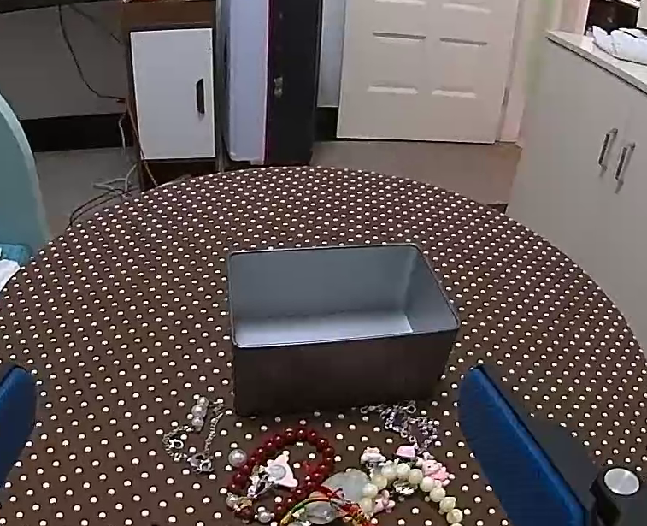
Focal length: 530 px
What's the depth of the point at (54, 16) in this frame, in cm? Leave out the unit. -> 184.9
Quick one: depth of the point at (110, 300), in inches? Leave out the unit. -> 16.0
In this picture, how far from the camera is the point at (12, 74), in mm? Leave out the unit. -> 1957
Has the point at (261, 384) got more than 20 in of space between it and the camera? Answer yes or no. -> no
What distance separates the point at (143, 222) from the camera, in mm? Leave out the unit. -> 502
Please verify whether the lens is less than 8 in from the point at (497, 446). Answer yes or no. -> yes
